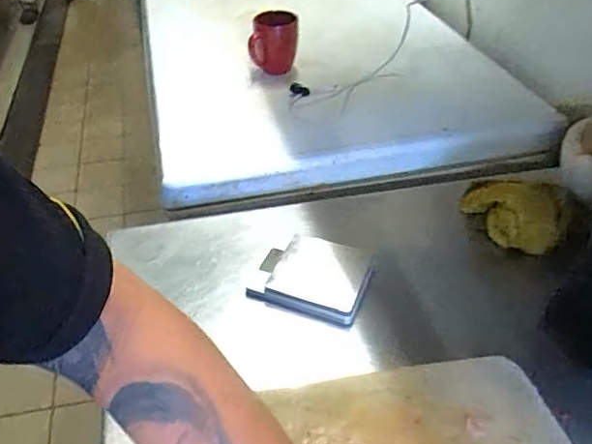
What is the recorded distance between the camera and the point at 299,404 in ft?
1.68

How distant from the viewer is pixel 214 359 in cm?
36.0

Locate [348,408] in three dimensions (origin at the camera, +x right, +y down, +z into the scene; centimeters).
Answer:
(4.5, 16.7, 51.3)

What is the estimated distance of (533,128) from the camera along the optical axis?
901 millimetres

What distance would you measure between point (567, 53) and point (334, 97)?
67.5 centimetres

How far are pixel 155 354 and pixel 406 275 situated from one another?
15.29 inches

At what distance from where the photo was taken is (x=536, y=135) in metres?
0.89

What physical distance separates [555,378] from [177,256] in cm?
42.4

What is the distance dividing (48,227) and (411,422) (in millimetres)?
363

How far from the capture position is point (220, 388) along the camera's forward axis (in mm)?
353

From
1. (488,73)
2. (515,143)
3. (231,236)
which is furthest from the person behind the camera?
(488,73)

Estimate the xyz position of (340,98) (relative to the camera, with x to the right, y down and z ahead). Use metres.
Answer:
(0.071, -0.205, 0.918)

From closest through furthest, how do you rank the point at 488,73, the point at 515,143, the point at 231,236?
the point at 231,236 → the point at 515,143 → the point at 488,73

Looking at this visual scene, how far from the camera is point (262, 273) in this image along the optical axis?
652 millimetres

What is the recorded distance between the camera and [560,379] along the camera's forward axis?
567mm

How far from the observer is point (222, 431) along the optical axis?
1.109ft

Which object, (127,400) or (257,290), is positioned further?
(257,290)

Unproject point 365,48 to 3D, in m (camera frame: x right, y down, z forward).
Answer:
(0.166, -0.424, 1.360)

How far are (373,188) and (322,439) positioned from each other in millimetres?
420

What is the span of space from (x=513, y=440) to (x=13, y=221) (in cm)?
44.1

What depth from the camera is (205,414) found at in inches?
13.30

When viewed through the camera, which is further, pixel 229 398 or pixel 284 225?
pixel 284 225

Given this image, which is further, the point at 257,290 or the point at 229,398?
the point at 257,290
